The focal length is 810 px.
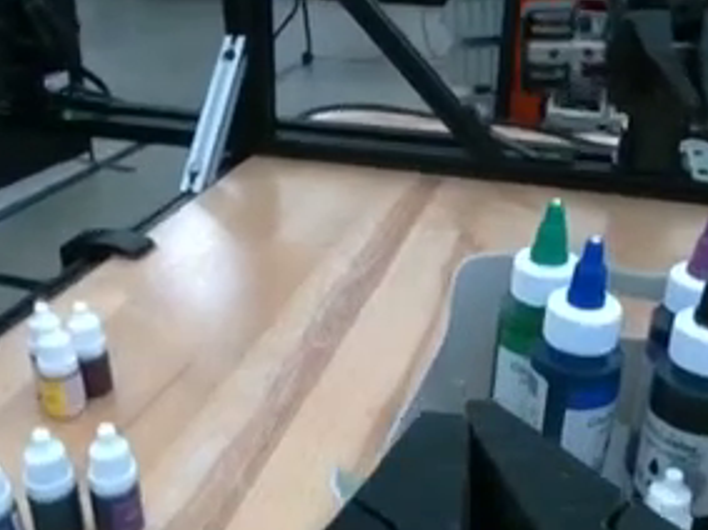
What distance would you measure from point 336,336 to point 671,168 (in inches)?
14.41

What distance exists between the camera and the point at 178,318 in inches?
19.05

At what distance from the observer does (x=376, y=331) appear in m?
0.473

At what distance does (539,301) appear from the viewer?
31.2 centimetres

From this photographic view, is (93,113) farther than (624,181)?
Yes

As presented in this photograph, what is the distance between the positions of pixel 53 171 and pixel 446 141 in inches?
107.91

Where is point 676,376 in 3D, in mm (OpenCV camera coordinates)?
(113, 39, 280)

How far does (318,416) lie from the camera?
1.294ft

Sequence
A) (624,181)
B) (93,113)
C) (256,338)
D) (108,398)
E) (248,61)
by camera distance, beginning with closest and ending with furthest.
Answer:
(108,398) → (256,338) → (624,181) → (248,61) → (93,113)

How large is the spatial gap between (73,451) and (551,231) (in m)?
0.232

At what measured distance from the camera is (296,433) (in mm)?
382

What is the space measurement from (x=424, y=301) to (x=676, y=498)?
9.70 inches

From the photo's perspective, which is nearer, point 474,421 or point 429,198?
point 474,421

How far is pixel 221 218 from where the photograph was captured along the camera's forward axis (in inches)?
24.77

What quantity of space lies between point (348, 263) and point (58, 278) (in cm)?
18.9

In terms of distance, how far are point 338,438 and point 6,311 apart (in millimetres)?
235

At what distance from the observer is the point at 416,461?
84 millimetres

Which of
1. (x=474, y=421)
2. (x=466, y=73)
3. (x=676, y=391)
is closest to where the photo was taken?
(x=474, y=421)

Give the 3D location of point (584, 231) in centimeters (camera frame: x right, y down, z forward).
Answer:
(17.4, -2.5, 60.8)

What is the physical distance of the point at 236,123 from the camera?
0.744 metres

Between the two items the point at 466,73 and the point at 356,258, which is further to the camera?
the point at 466,73

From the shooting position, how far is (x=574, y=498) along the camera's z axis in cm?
7.4

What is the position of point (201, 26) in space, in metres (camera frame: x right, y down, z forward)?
(-0.837, -1.316, 4.565)
